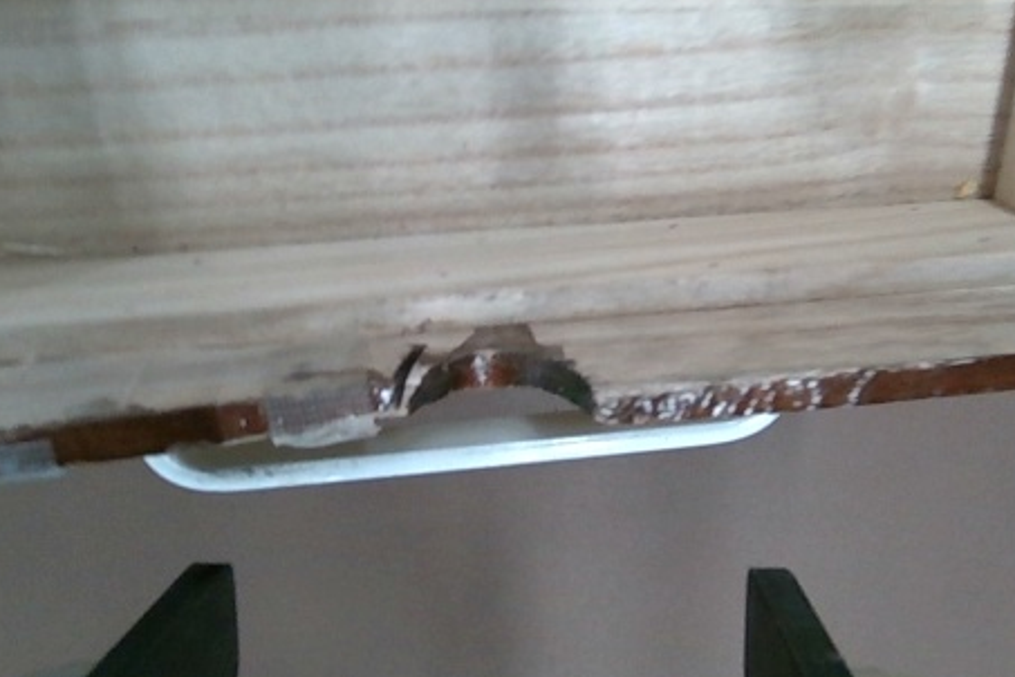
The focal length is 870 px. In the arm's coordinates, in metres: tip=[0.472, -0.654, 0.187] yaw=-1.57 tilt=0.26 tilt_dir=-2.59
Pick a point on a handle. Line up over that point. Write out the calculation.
Handle: at (471, 453)
Going straight down, the gripper lands at: (471, 463)
Gap right in the image ≈ 0.001 m
Gap up in the image ≈ 0.002 m
Image right, in the arm's axes = (cos(yaw), sin(yaw)) = (cos(-1.57), sin(-1.57)) = (0.001, -1.000)
Image up, in the arm's axes = (-sin(yaw), cos(yaw)) = (1.000, 0.001)
Move = gap right · image right + gap up · image up = 0.001 · (0.001, -1.000) + 0.002 · (1.000, 0.001) = (0.002, -0.001) m
New position = tip + move = (0.472, -0.654) + (0.002, -0.001) = (0.474, -0.655) m
Distance to move = √(0.002² + (-0.001)²) = 0.002 m
Already lined up (within 0.02 m)? 0.002 < 0.02, so yes
